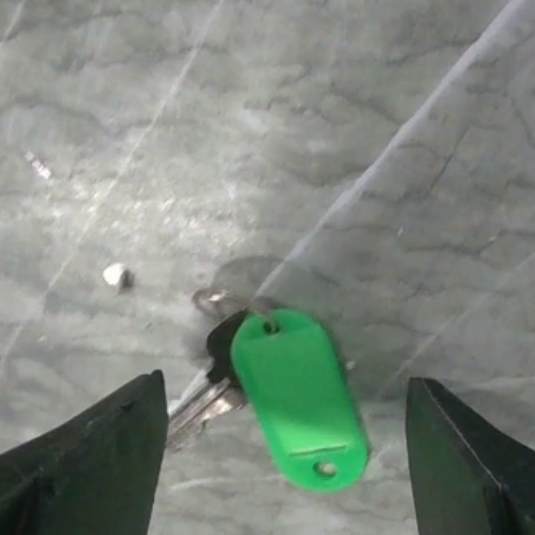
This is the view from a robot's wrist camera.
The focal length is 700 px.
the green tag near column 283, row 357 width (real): 2.2 cm
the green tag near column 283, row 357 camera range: 15.2 cm
